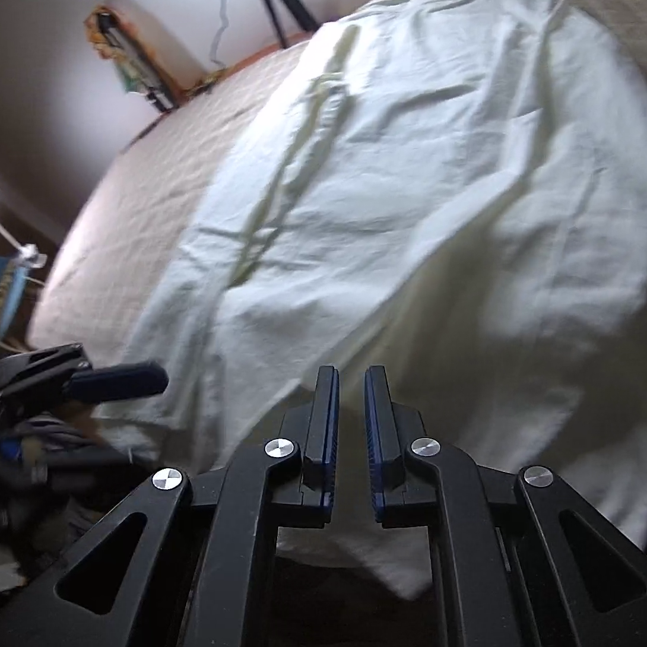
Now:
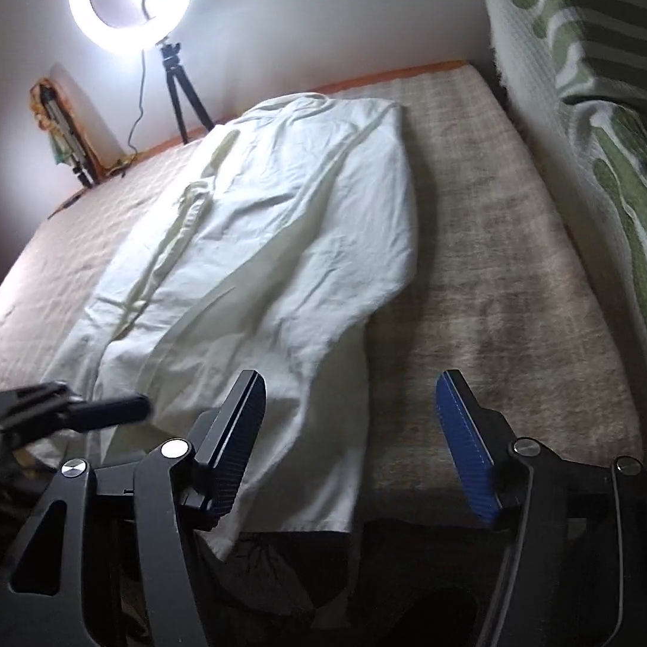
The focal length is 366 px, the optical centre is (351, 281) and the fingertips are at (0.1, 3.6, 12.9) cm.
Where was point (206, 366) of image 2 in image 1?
[406, 320]
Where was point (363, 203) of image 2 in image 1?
[600, 94]
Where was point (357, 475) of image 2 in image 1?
out of view
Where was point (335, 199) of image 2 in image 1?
[556, 88]
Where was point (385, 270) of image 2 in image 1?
out of view
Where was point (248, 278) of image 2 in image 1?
[448, 187]
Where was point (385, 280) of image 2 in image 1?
out of view
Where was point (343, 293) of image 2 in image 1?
[632, 201]
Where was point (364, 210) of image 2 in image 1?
[604, 103]
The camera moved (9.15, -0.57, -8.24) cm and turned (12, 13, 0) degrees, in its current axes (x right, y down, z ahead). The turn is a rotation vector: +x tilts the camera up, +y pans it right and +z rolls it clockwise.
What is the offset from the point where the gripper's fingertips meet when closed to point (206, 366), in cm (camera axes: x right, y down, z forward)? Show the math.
Match in image 1: (406, 320)
Lens distortion: too large to triangulate
Estimated depth ≈ 24.0 cm
Right of the camera ≈ -10.3 cm
Down from the camera ≈ 6.0 cm
From the fingertips = (right, down, depth) - fingertips = (-10.3, 6.0, 24.0) - (0.1, 3.6, 12.9) = (-10.4, 2.4, 11.1) cm
Would closing now pinch that exact spot? no
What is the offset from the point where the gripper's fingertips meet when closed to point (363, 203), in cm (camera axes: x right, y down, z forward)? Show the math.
Match in image 1: (600, 94)
Lens distortion: too large to triangulate
Estimated depth ≈ 30.6 cm
Right of the camera = (x - centre x) * depth / focal length = (363 - 351) * 30.6 / 366 = 1.0 cm
Down from the camera = (y - centre y) * depth / focal length = (203 - 281) * 30.6 / 366 = -6.5 cm
From the fingertips = (right, down, depth) - fingertips = (1.0, -6.5, 30.6) - (0.1, 3.6, 12.9) = (0.9, -10.1, 17.7) cm
Would closing now pinch that exact spot? no
